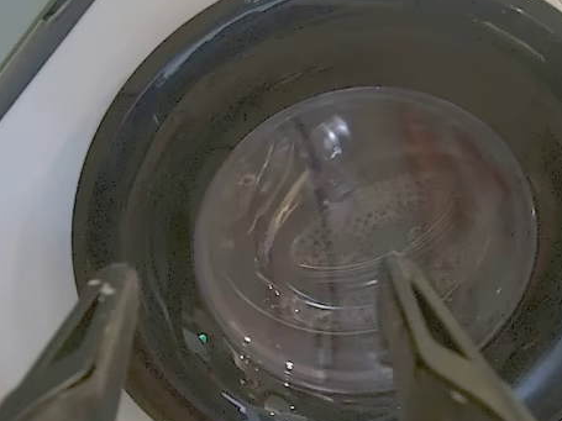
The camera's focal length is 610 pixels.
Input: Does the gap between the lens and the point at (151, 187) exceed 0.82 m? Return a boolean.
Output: false
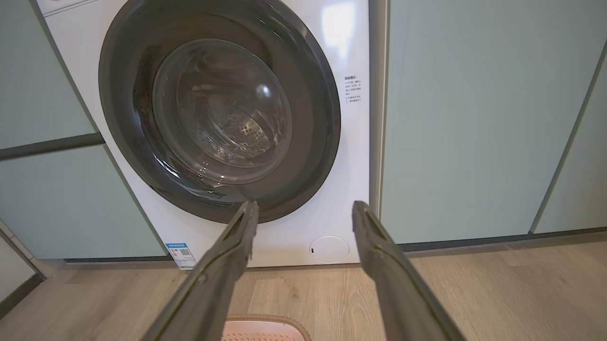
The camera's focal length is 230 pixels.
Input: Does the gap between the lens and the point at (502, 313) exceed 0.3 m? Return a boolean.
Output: true
